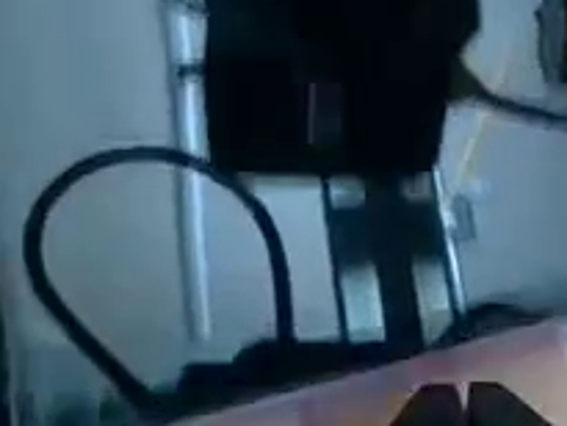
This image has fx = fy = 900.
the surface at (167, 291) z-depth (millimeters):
114
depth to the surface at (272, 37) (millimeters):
120
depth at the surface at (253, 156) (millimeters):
117
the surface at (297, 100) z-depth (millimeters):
118
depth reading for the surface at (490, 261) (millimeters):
109
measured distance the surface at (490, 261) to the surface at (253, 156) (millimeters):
33
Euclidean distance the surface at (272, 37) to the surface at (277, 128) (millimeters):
13
